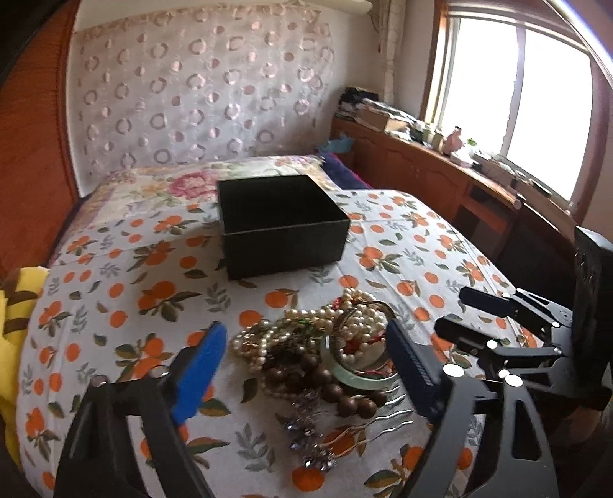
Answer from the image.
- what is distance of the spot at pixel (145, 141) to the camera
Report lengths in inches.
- I'd estimate 56.4 in.
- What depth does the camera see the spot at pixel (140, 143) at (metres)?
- About 1.427 m from the camera.
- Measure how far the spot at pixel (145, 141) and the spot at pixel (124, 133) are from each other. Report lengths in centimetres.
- Approximately 21.7 cm.
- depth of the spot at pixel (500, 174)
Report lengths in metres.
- The depth is 1.071 m.
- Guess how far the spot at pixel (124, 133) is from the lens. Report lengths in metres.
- The spot at pixel (124, 133) sits about 1.290 m away.
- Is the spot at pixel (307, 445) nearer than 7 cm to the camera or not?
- nope
